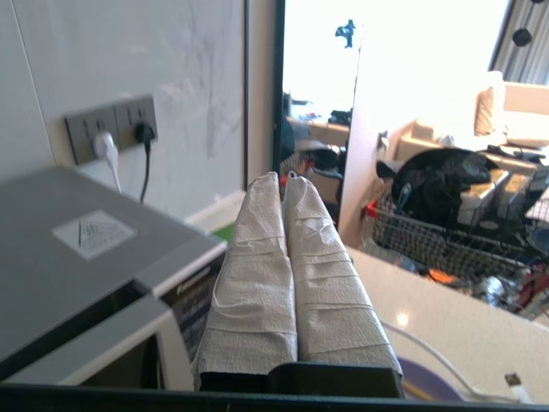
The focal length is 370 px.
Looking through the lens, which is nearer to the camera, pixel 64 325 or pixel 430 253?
pixel 64 325

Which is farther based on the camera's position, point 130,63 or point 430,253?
point 430,253

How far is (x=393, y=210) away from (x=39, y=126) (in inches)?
42.07

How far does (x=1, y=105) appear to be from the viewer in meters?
0.455

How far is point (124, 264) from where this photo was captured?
31.5 centimetres

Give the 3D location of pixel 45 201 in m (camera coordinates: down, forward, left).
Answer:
(-0.006, 0.412, 0.269)

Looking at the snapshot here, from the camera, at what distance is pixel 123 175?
2.030 ft

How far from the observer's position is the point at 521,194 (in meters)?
1.105

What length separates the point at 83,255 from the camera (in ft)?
1.059

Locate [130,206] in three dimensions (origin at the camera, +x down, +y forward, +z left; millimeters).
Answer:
(0, 407, 163)

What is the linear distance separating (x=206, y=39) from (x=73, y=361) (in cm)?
60.6

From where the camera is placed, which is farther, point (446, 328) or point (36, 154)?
point (446, 328)

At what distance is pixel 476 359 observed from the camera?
0.631 m

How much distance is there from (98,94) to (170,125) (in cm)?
14.8

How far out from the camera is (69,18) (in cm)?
49.0

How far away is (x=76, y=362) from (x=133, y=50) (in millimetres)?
503

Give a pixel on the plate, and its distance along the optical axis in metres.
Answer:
(428,383), 0.566 metres

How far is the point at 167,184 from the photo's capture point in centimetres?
70.6
